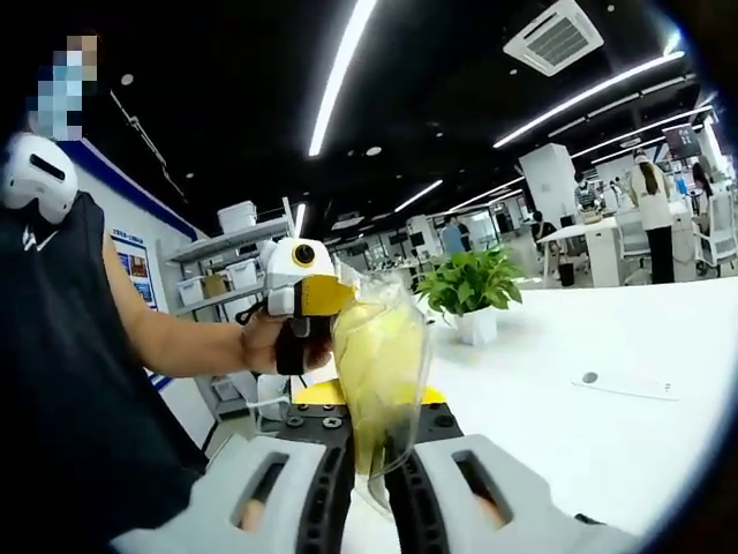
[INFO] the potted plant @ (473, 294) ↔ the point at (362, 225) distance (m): 4.97
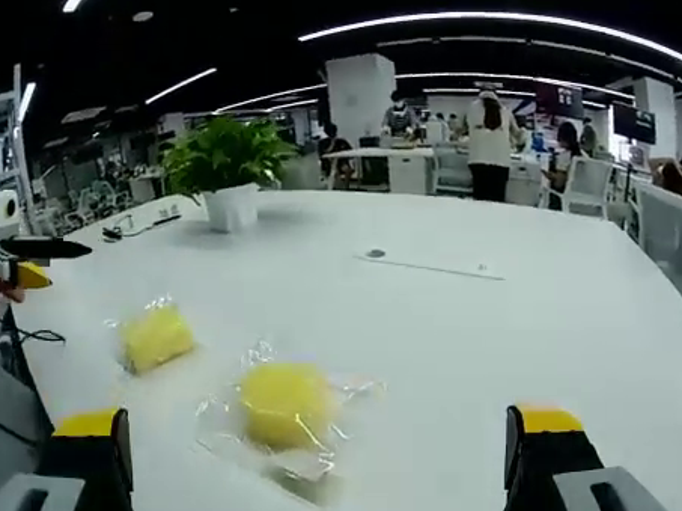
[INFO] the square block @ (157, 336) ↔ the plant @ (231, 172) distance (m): 0.55
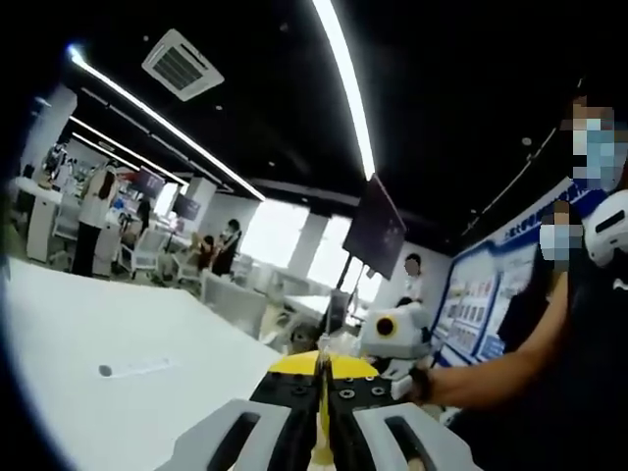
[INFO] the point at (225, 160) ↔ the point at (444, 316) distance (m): 5.52
